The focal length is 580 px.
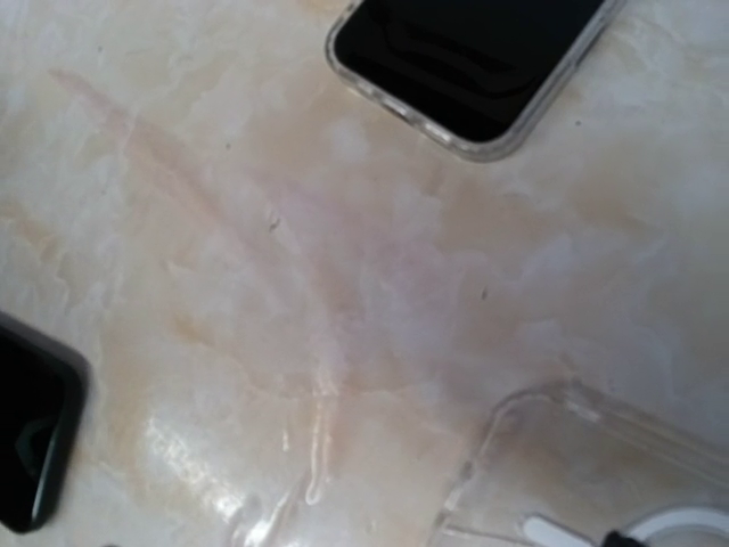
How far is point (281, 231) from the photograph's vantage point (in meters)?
0.193

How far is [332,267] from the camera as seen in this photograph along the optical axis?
186 mm

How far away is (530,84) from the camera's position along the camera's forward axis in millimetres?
166

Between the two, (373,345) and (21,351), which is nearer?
(373,345)

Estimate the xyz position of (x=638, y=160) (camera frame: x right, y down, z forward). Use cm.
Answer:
(8.4, -3.4, 16.4)

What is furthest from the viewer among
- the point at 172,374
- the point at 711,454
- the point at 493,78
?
the point at 172,374

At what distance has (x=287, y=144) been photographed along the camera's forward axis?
0.198 metres

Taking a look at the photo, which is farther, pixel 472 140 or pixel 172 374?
pixel 172 374

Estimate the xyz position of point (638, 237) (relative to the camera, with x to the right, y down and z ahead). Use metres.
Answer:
(0.082, -0.011, 0.160)

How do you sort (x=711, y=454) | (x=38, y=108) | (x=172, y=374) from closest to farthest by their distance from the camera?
(x=711, y=454)
(x=172, y=374)
(x=38, y=108)

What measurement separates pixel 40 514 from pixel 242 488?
0.301ft

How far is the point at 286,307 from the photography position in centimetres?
18.9

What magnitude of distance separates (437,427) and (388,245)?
58 mm

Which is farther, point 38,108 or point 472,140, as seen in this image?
point 38,108

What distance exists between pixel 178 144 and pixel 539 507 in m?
0.176

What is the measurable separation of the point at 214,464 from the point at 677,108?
188 mm

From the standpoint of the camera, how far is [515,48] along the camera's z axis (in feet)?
0.556

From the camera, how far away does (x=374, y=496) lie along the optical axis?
171mm

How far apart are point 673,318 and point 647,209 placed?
3.3 cm

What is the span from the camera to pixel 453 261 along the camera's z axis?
17.5cm

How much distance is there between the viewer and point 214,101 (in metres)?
0.210

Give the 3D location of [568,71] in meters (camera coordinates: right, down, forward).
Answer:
(0.063, -0.061, 0.164)
